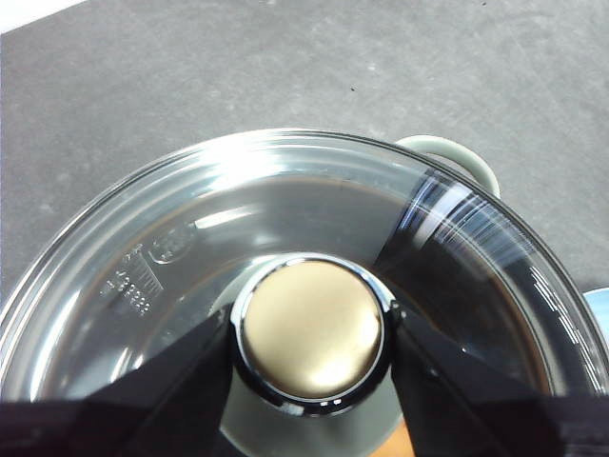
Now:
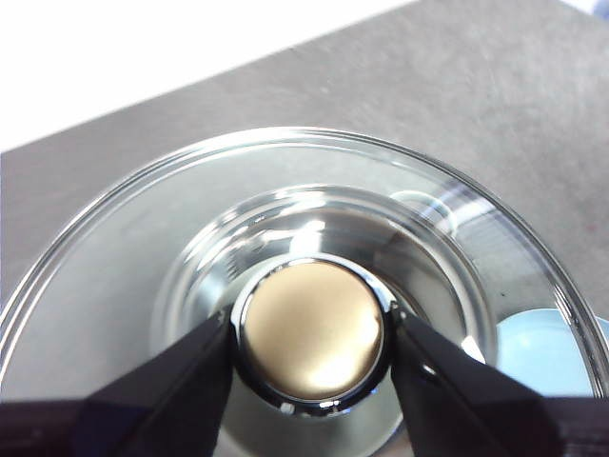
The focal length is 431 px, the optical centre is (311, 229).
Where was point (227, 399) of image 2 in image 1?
on the gripper
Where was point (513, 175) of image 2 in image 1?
[527, 103]
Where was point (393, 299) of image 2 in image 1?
moved
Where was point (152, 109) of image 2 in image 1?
[28, 39]
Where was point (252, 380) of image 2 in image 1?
on the gripper
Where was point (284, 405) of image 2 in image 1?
moved
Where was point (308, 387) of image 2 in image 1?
moved
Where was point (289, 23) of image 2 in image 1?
out of view
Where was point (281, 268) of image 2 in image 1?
moved
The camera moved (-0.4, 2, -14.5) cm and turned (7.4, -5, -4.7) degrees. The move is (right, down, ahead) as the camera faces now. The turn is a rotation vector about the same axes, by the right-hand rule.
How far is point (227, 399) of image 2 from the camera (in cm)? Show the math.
Same point in image 1: it moves with the camera, so can't triangulate
Depth by eye ≈ 11.6 cm
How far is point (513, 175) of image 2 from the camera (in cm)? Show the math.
Same point in image 1: (527, 103)
Lens distortion: small
Without the rotation = (527, 103) rotated by (-7.4, 5, 4.7) degrees = (577, 177)
Shift in x = 577 − 513 = 64 px
Pixels from centre = 577 − 311 = 266 px
Depth = (focal length × move right − pixels from centre × move ahead) / shift = (431 × (-0.4) − 266 × (-14.5)) / 64 = (-172.4 − (-3857)) / 64 = 3684.6 / 64 = 57.6 cm
